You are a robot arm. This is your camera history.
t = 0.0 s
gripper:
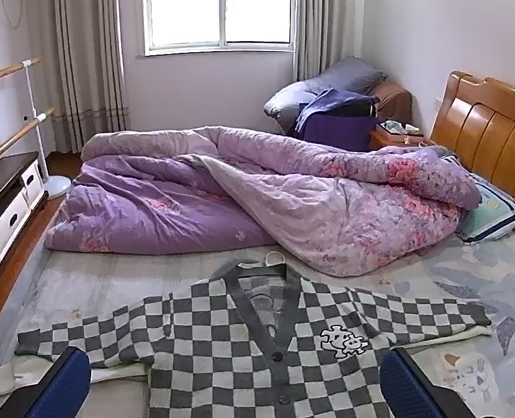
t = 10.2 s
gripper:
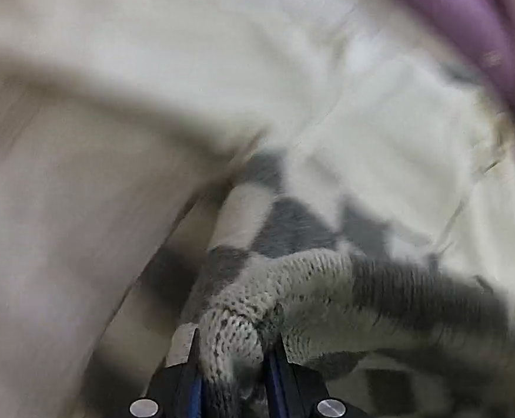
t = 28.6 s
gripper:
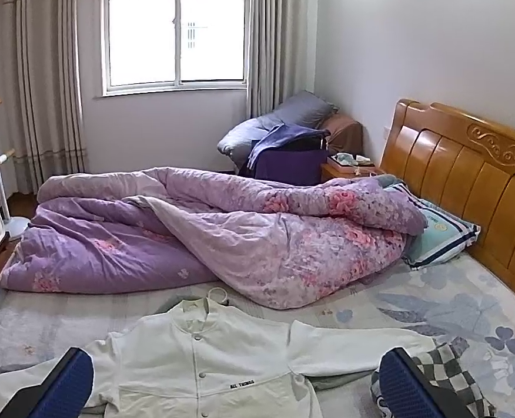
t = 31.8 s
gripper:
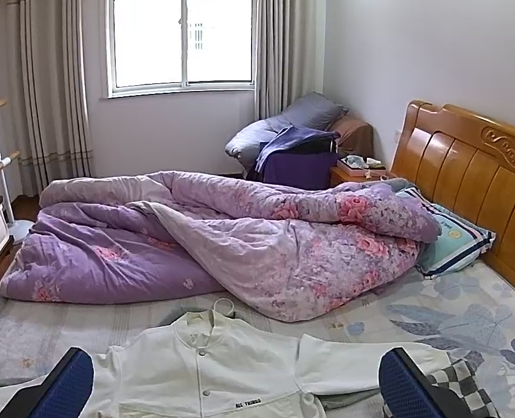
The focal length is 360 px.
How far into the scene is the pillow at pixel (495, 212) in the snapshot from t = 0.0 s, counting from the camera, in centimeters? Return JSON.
{"answer_cm": 131}
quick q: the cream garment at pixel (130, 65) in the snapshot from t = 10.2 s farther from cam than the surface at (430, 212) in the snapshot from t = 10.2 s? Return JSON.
{"answer": false}
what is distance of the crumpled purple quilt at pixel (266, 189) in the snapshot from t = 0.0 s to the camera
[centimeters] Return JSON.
{"answer_cm": 121}
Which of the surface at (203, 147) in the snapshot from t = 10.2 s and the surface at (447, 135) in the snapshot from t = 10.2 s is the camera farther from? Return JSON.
{"answer": "surface at (447, 135) in the snapshot from t = 10.2 s"}
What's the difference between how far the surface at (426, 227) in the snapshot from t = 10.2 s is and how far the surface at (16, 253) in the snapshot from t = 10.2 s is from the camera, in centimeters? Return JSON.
{"answer_cm": 14}
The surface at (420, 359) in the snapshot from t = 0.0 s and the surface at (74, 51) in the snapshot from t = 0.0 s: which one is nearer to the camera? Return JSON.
{"answer": "surface at (420, 359) in the snapshot from t = 0.0 s"}
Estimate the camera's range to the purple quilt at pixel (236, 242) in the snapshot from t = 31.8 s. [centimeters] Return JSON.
{"answer_cm": 118}
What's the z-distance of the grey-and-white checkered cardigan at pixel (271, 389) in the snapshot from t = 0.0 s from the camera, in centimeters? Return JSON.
{"answer_cm": 71}
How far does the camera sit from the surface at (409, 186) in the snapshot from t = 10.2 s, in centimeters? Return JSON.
{"answer_cm": 36}
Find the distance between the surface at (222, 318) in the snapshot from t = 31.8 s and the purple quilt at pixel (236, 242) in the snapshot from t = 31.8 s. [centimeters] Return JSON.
{"answer_cm": 28}
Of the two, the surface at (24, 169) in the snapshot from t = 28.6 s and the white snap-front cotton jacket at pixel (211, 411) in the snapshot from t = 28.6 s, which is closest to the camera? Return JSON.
{"answer": "white snap-front cotton jacket at pixel (211, 411) in the snapshot from t = 28.6 s"}
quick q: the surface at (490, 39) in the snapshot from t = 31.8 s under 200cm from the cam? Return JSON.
{"answer": true}
